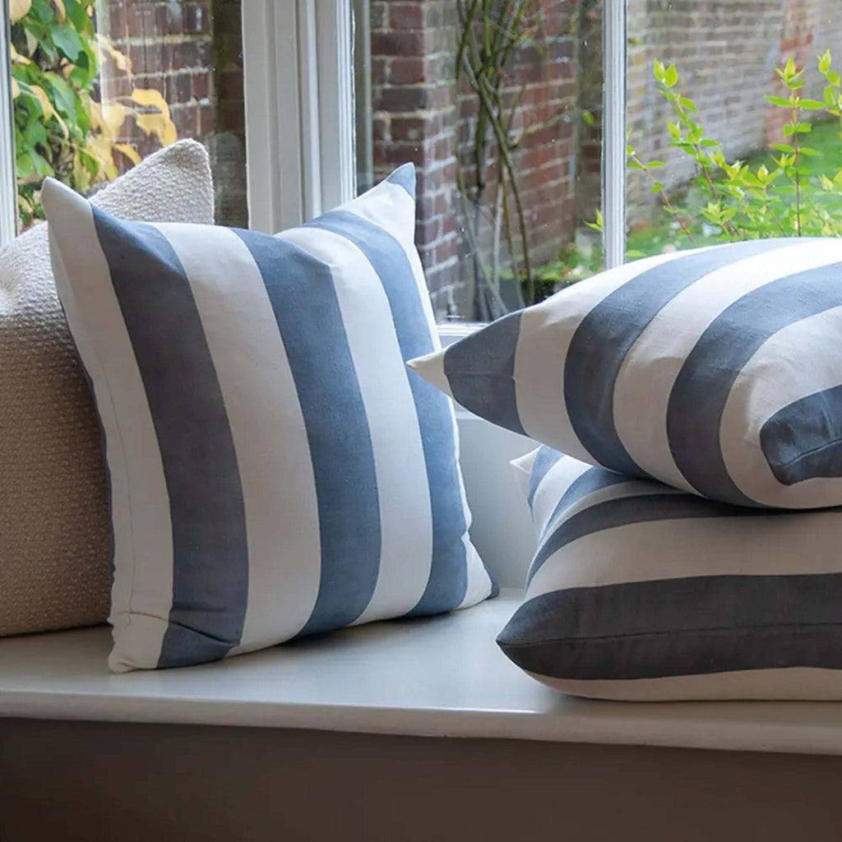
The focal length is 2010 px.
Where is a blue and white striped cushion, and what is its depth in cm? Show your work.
Position in the image: (267, 427)
Opposite edges: (204, 229), (326, 629)
Span in the image = sqrt((326 - 204)^2 + (629 - 229)^2) = 418 px
Actual span: about 43.0 cm
Distance from the camera = focal length * actual span / span in the image = 2010 * 43.0 / 418 = 206.8 cm
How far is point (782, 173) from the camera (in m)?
2.364
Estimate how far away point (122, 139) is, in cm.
257.3
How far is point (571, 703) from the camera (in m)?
1.899
